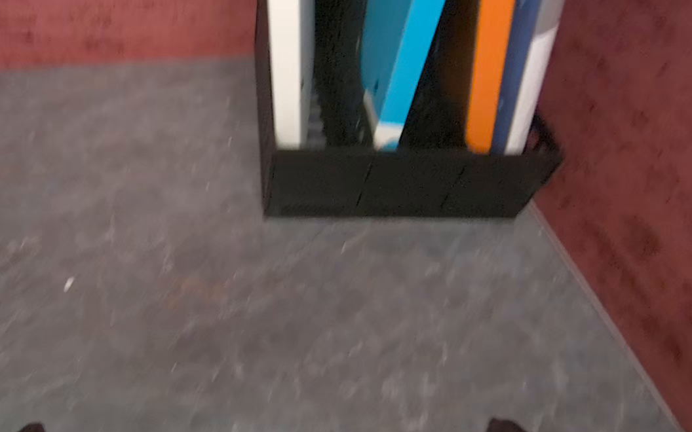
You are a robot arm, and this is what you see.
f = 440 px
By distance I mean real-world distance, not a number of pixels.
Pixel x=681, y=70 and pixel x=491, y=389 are 11 inches apart.
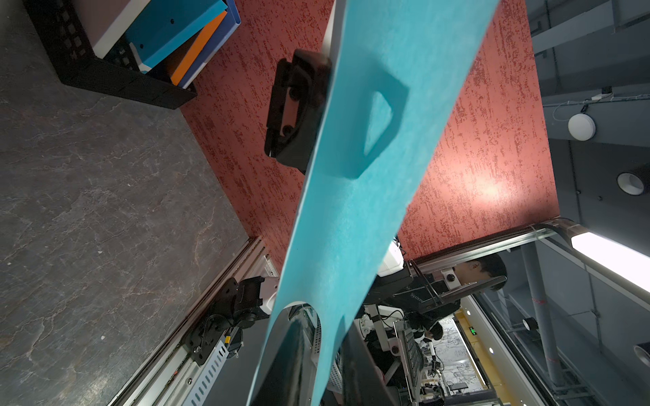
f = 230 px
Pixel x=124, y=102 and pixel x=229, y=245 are 16 inches apart.
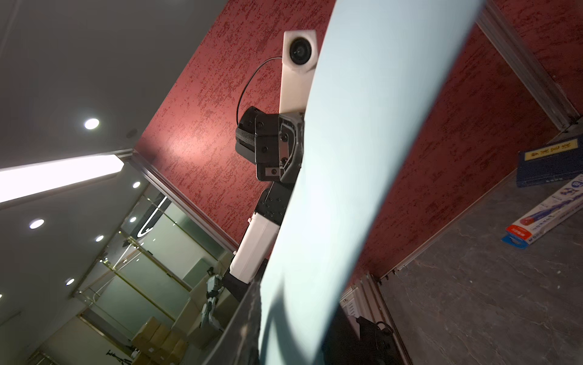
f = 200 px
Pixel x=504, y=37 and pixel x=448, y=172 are 14 inches apart.
